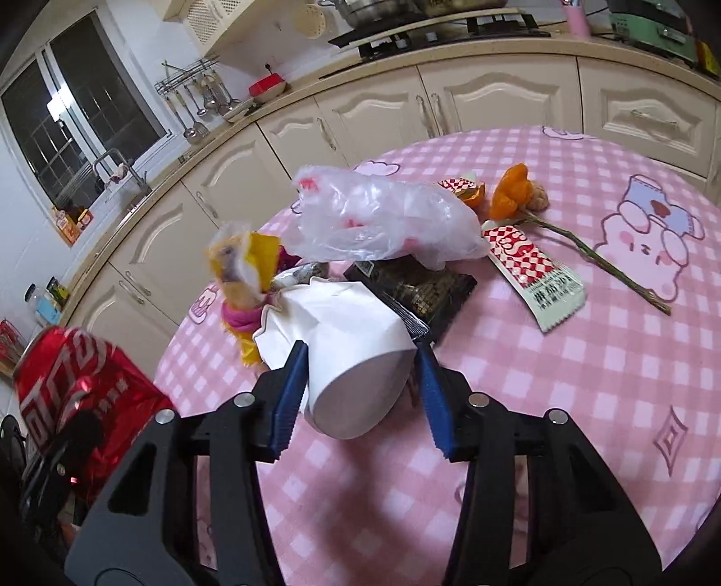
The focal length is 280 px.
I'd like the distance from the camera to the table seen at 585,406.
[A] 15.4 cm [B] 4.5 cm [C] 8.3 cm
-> [C]
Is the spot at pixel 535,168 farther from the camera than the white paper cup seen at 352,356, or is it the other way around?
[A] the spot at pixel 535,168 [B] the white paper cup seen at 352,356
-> [A]
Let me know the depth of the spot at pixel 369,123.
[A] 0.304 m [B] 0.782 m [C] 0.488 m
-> [B]
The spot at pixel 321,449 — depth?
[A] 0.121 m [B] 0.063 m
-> [A]
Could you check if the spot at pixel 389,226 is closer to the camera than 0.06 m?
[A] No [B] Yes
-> [A]
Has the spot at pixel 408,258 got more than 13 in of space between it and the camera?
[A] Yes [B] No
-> [B]
